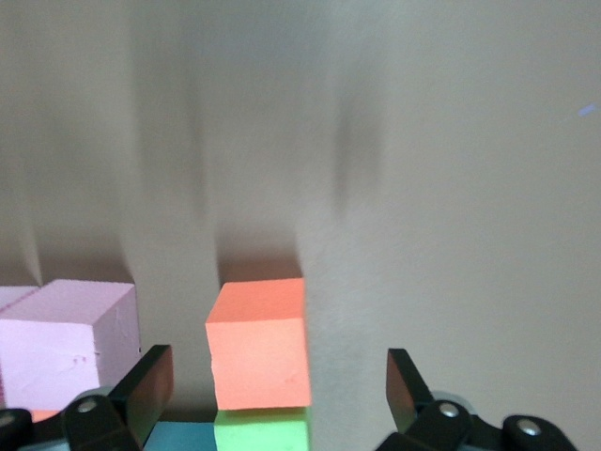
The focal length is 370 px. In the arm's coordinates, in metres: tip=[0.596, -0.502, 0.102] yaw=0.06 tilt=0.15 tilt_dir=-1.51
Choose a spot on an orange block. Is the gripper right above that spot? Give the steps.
Orange block: pixel (255, 323)
Where the gripper would land: (285, 313)
Offset right in the picture ≈ -0.017 m
Offset up in the picture ≈ -0.003 m
Picture right, in the arm's axes = (cos(yaw), sin(yaw)) = (cos(0.06), sin(0.06)) = (0.998, 0.060)
Picture up, in the arm's axes = (-sin(yaw), cos(yaw)) = (-0.060, 0.998)
Move = offset right × picture right + offset up × picture up = -0.017 × (0.998, 0.060) + (-0.003) × (-0.060, 0.998) = (-0.017, -0.004) m
New position = tip + move = (0.596, -0.502) + (-0.017, -0.004) = (0.579, -0.506) m
Length of the move = √((-0.017)² + (-0.004)²) = 0.017 m
Lined up (within 0.02 m)? 0.017 < 0.02, so yes
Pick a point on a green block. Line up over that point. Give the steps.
Green block: pixel (261, 429)
Where the gripper would land: (285, 313)
Offset right in the picture ≈ -0.016 m
Offset up in the picture ≈ -0.068 m
Picture right, in the arm's axes = (cos(yaw), sin(yaw)) = (cos(0.06), sin(0.06)) = (0.998, 0.060)
Picture up, in the arm's axes = (-sin(yaw), cos(yaw)) = (-0.060, 0.998)
Move = offset right × picture right + offset up × picture up = -0.016 × (0.998, 0.060) + (-0.068) × (-0.060, 0.998) = (-0.012, -0.069) m
New position = tip + move = (0.596, -0.502) + (-0.012, -0.069) = (0.584, -0.571) m
Length of the move = √((-0.012)² + (-0.069)²) = 0.070 m
Lined up to begin with (within 0.02 m)? 0.070 ≥ 0.02, so no
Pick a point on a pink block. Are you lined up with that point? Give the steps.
Pink block: pixel (69, 337)
Where the gripper would land: (285, 313)
Offset right in the picture ≈ -0.133 m
Offset up in the picture ≈ -0.014 m
Picture right, in the arm's axes = (cos(yaw), sin(yaw)) = (cos(0.06), sin(0.06)) = (0.998, 0.060)
Picture up, in the arm's axes = (-sin(yaw), cos(yaw)) = (-0.060, 0.998)
Move = offset right × picture right + offset up × picture up = -0.133 × (0.998, 0.060) + (-0.014) × (-0.060, 0.998) = (-0.132, -0.022) m
New position = tip + move = (0.596, -0.502) + (-0.132, -0.022) = (0.464, -0.524) m
Length of the move = √((-0.132)² + (-0.022)²) = 0.134 m
Lined up (within 0.02 m)? 0.134 ≥ 0.02, so no
